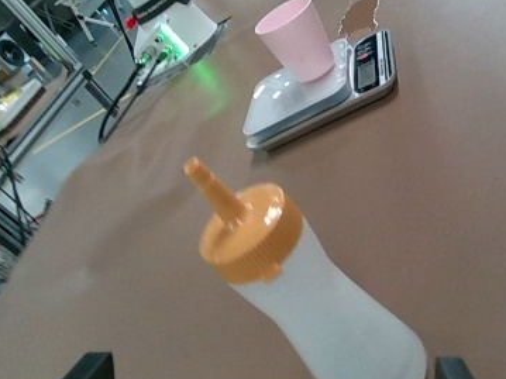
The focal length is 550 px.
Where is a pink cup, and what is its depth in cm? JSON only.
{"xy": [291, 31], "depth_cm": 61.8}
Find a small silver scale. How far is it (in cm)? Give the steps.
Pixel: (288, 109)
Edges: (244, 123), (392, 53)
Size in pixels = sqrt((392 - 244)^2 + (123 - 53)^2) = 164 px
Physical size ≈ 20.0 cm
Distance from the camera = focal length * physical size / size in pixels = 550 * 20.0 / 164 = 67.1 cm
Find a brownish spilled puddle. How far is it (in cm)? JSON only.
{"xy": [360, 19], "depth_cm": 84.2}
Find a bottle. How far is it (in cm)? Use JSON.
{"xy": [362, 355], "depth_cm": 28.9}
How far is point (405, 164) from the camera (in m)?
0.512
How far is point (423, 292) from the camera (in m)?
0.389
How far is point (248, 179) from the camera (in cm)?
65.7
